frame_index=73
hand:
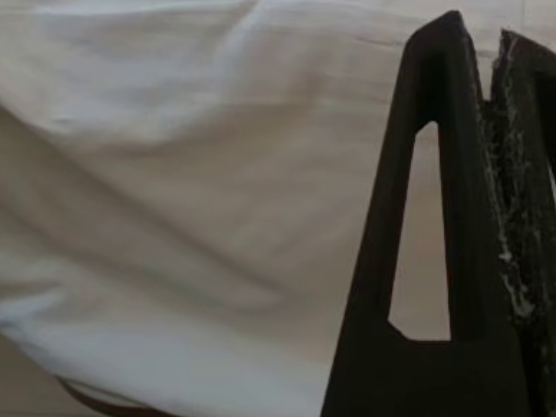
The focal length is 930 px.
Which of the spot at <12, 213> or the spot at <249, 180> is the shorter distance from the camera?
The spot at <249, 180>
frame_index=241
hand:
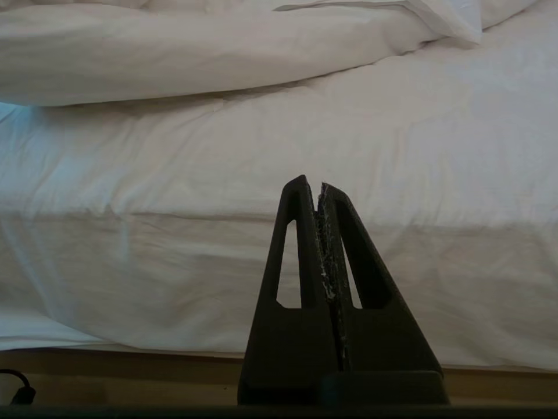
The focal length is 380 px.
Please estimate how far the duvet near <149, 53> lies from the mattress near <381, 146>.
251 mm
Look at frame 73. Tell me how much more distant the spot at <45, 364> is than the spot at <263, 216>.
103 mm
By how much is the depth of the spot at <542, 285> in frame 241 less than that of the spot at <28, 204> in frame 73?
129 mm
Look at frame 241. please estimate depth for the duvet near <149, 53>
372 mm
